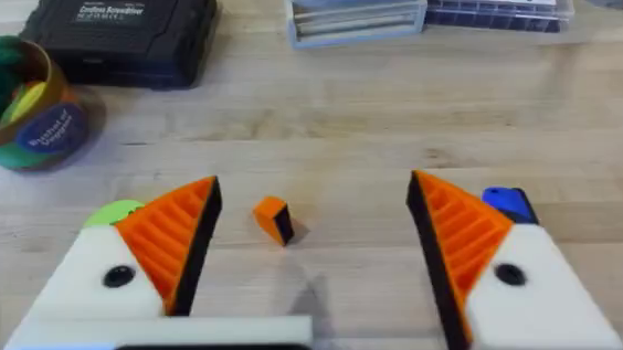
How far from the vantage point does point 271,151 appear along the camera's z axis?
0.487 metres

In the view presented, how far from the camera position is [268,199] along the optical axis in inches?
14.95

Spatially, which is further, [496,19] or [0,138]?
[496,19]

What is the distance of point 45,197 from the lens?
47.5cm

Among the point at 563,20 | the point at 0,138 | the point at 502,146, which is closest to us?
the point at 0,138

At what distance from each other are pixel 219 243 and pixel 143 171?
0.448 ft

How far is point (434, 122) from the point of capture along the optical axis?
0.495m

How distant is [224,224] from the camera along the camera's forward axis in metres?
0.449

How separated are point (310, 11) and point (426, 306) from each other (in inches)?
15.01

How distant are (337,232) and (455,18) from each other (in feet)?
1.128

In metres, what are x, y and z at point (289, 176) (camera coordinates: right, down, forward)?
(-0.025, 0.001, 0.472)

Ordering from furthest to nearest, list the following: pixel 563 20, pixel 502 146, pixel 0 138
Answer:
pixel 563 20
pixel 502 146
pixel 0 138

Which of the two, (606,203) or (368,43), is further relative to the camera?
(368,43)

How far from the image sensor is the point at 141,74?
0.509 meters

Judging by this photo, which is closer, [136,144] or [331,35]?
[136,144]

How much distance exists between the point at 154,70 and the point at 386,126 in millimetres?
296

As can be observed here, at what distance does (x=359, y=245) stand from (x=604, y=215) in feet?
0.865

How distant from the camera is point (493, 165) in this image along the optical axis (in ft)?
1.529

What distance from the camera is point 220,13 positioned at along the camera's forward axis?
1.959ft

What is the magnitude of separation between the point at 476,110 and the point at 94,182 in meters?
0.472

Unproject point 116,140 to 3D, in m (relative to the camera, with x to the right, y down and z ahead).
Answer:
(-0.246, -0.043, 0.506)

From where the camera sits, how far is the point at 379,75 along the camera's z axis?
53.1 cm

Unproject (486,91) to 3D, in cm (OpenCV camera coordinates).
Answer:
(22.2, -10.7, 51.2)
